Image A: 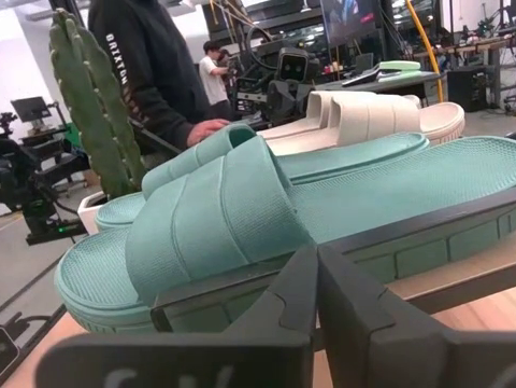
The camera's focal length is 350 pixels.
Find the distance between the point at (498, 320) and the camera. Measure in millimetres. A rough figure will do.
293 mm
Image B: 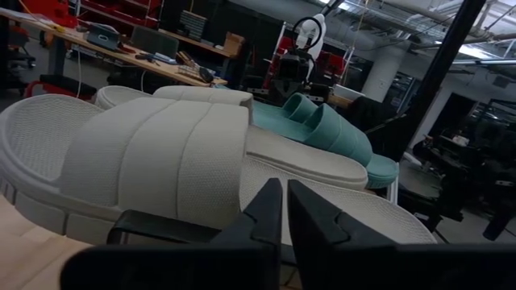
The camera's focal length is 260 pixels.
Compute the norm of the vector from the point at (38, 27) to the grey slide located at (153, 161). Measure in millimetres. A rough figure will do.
3140 mm
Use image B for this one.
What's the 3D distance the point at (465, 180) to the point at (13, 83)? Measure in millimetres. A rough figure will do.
3811 mm
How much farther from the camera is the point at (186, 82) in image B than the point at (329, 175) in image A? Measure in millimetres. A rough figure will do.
1966 mm
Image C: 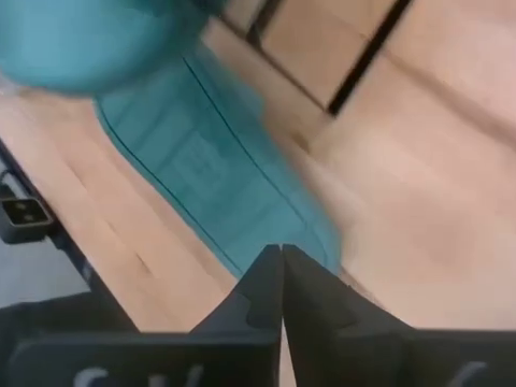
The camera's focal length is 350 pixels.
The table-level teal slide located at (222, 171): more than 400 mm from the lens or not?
no
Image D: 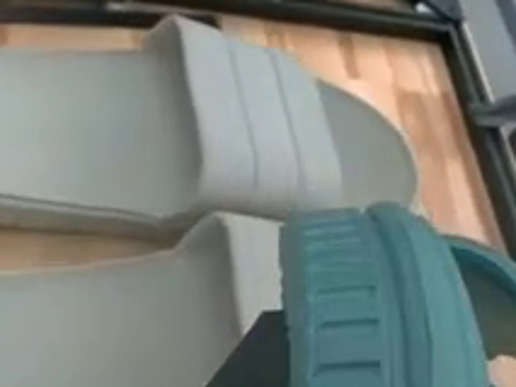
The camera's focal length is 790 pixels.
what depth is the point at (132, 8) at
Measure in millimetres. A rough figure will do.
632 mm
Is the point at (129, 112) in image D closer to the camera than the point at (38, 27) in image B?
yes
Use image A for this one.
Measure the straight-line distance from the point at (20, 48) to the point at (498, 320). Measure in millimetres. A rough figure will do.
6482 mm
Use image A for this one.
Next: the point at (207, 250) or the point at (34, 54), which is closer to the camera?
the point at (207, 250)
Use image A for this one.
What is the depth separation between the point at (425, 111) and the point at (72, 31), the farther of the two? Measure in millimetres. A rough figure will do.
63 mm
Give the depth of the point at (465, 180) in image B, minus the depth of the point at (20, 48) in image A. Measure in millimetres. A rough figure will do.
-4456 mm
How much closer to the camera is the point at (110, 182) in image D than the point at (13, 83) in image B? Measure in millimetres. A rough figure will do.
2367 mm
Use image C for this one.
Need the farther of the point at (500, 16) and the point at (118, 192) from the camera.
the point at (118, 192)
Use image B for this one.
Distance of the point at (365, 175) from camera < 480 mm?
yes
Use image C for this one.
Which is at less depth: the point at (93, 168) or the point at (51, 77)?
the point at (51, 77)
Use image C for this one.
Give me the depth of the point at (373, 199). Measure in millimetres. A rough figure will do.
259 mm
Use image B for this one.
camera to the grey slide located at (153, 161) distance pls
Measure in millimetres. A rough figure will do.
109 mm
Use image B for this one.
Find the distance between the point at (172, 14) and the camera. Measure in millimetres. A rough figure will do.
4716 mm
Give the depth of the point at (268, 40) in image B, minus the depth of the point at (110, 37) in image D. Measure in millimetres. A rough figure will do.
4413 mm
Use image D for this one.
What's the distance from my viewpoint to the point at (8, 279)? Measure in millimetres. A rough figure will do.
304 mm
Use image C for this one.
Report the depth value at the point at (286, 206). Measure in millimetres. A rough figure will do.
272 mm
